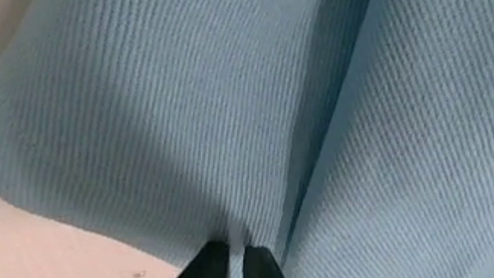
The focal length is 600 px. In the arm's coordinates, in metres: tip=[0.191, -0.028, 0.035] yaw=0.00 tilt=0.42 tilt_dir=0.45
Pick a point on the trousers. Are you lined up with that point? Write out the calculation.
Trousers: pixel (455, 44)
Where the gripper would land: (201, 186)
Error right in the picture ≈ 0.046 m
Error up in the picture ≈ 0.053 m
Picture right, in the arm's axes = (cos(yaw), sin(yaw)) = (cos(0.00), sin(0.00)) = (1.000, 0.000)
Picture up, in the arm's axes = (-sin(yaw), cos(yaw)) = (0.000, 1.000)
Move = error right · picture right + error up · picture up = 0.046 · (1.000, 0.000) + 0.053 · (0.000, 1.000) = (0.046, 0.053) m
Goal = tip + move = (0.191, -0.028) + (0.046, 0.053) = (0.237, 0.025) m
Length of the move = √(0.046² + 0.053²) = 0.070 m
Lined up (within 0.02 m)? 0.070 ≥ 0.02, so no
